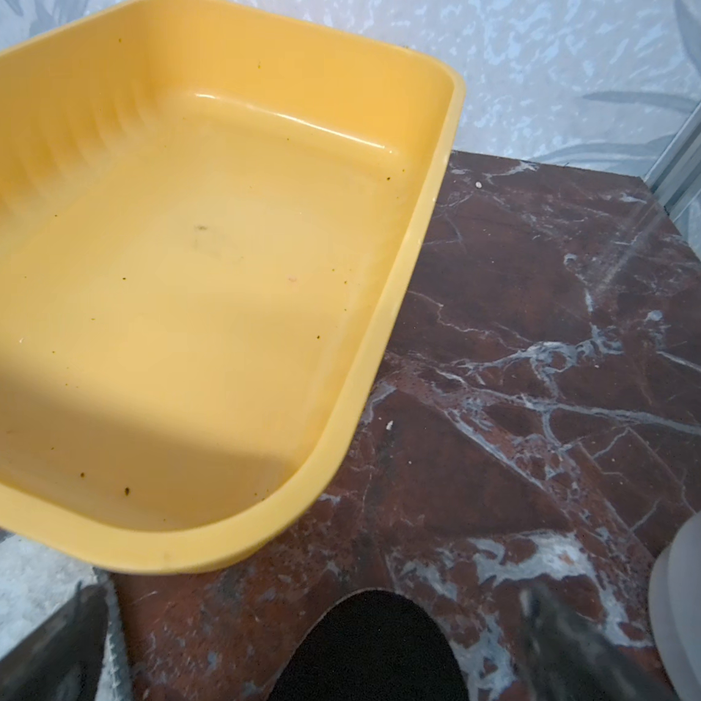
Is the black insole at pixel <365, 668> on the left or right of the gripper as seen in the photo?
I'm going with right.
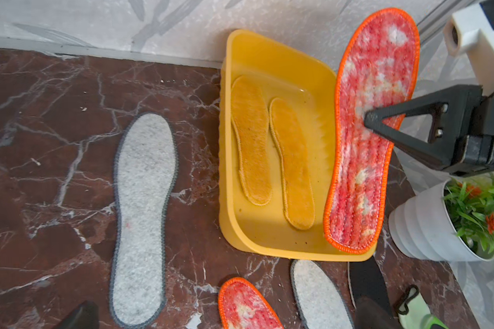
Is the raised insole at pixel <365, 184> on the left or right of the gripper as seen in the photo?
I'm going with right.
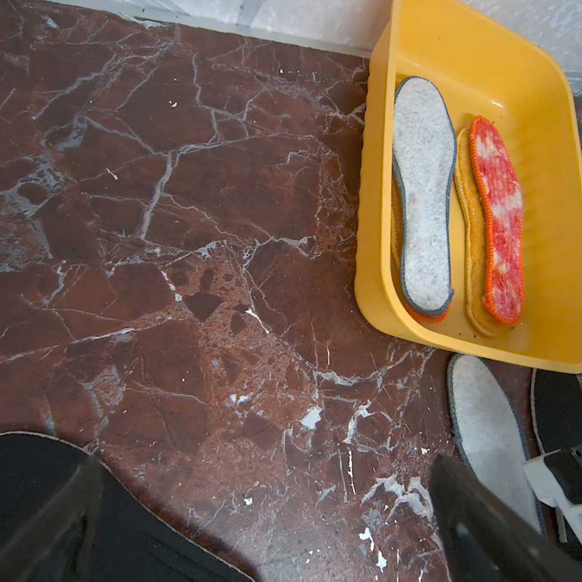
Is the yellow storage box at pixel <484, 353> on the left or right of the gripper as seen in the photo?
I'm going with right.
